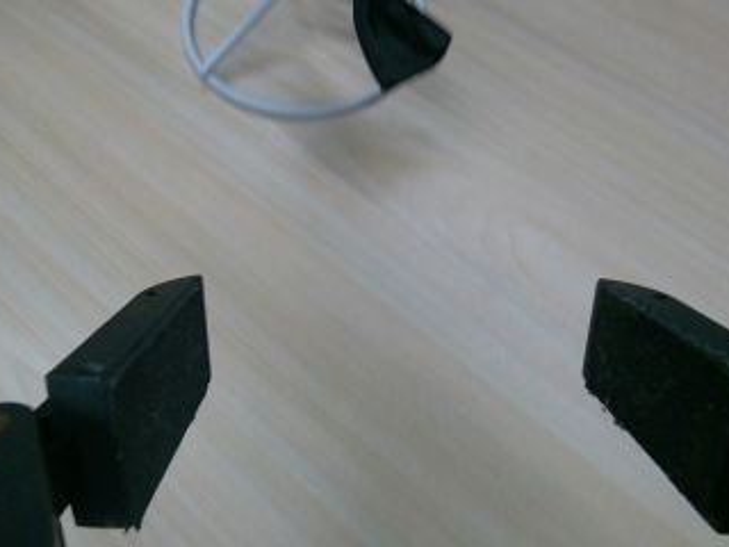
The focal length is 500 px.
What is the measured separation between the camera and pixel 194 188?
9.50 inches

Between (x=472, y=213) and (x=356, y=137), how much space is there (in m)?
0.070

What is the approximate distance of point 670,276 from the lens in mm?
232

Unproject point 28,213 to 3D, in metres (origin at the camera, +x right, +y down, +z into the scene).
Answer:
(-0.163, -0.029, 0.235)

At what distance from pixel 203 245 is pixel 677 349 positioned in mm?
200

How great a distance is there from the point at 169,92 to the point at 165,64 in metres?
0.019

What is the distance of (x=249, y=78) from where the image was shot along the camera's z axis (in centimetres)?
26.3

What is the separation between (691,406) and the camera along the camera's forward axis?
0.073 m

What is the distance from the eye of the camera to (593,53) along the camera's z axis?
0.903 ft

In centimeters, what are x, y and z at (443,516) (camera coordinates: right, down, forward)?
(3.1, 9.6, 19.6)

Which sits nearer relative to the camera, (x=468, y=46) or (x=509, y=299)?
(x=509, y=299)

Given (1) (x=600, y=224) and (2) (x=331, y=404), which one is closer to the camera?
(2) (x=331, y=404)

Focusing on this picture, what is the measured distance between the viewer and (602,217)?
24.2 cm

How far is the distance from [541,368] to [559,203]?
0.268ft

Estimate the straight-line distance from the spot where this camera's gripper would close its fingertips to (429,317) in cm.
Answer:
11.3

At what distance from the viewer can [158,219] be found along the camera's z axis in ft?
0.771

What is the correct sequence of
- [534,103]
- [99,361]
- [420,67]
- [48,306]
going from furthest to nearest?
[534,103] → [48,306] → [420,67] → [99,361]

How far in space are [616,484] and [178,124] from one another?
10.29 inches

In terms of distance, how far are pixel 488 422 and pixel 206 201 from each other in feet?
0.539

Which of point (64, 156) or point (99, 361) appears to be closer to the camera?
point (99, 361)

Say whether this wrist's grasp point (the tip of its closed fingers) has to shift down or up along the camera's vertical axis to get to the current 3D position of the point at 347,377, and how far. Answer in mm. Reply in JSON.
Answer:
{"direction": "down", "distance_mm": 38}

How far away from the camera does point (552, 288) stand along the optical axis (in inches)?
9.01

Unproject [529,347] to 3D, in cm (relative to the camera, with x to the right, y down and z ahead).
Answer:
(7.2, 3.3, 21.9)

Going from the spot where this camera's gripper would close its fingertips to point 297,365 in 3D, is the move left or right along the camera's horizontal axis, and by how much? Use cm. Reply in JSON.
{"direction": "left", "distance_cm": 3.5}

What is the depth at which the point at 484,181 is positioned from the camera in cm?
24.6

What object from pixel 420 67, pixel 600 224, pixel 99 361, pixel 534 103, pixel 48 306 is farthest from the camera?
pixel 534 103

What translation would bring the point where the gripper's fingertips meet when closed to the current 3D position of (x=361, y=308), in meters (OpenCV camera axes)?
(-0.008, 0.009, 0.110)
